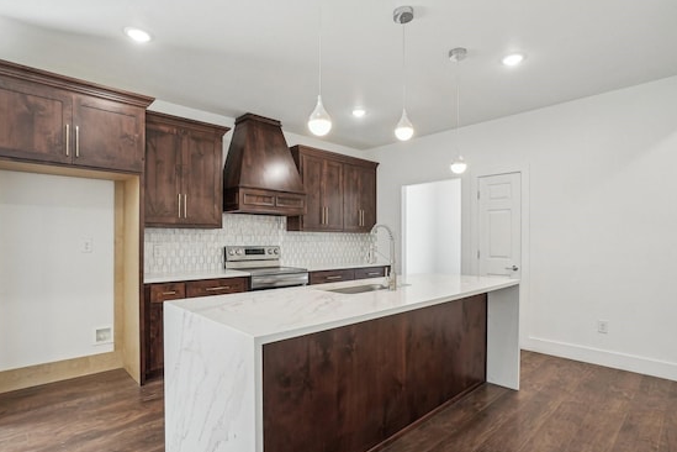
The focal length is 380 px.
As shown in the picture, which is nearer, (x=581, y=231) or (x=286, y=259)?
(x=581, y=231)

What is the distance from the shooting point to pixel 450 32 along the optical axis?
265 centimetres

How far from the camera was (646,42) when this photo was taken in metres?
2.79

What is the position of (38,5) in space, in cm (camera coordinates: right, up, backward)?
(-181, 132, -235)

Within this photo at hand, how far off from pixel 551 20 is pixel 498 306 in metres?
2.17

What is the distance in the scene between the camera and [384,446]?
86.9 inches

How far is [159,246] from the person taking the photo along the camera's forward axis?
394cm

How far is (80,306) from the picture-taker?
3.50m

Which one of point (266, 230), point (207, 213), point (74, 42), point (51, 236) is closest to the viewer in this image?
point (74, 42)

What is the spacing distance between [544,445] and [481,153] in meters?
3.31

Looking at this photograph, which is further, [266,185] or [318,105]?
[266,185]

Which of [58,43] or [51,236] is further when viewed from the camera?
[51,236]

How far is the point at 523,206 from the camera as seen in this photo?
4234mm

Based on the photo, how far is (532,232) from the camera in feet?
13.7

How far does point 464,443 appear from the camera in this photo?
2.24 m

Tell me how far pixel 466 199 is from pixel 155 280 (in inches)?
143

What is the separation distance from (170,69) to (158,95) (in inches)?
28.2

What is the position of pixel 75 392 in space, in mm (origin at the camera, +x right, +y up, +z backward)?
(-2155, -1363, -3072)

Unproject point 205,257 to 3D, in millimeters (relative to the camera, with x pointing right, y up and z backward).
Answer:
(-1508, -361, -4280)

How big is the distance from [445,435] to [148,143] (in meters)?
3.48

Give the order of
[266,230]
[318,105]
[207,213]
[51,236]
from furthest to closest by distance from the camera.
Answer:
1. [266,230]
2. [207,213]
3. [51,236]
4. [318,105]

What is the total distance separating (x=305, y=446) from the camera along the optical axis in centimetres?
180

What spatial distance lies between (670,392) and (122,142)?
16.2 feet
